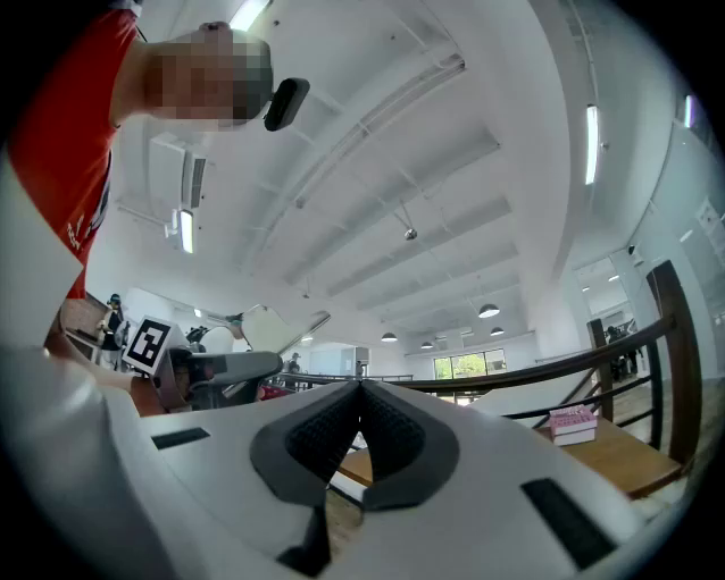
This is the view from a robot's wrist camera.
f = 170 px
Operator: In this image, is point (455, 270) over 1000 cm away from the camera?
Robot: Nope.
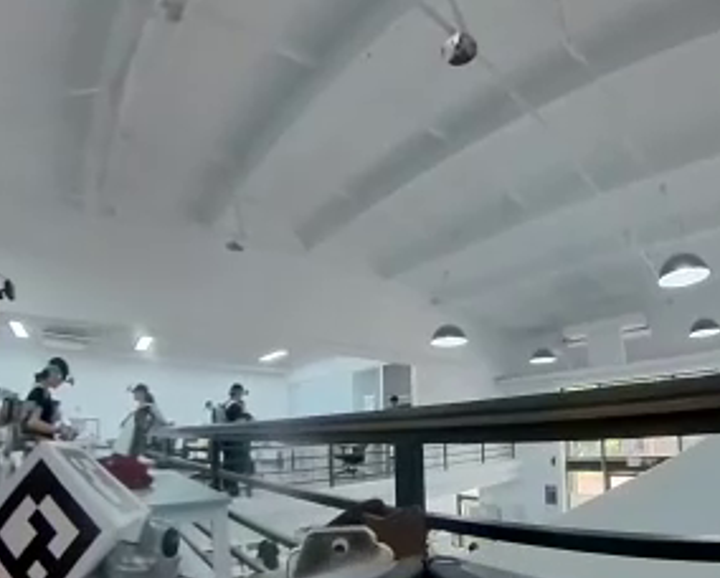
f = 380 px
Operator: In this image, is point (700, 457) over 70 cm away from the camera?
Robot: Yep.
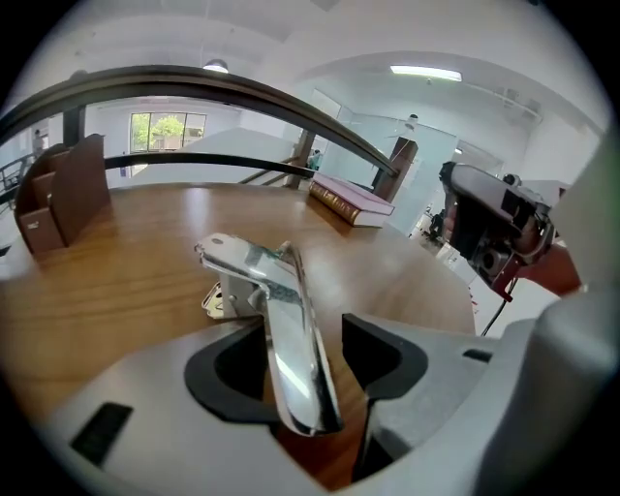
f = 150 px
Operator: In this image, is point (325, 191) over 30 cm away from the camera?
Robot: Yep.
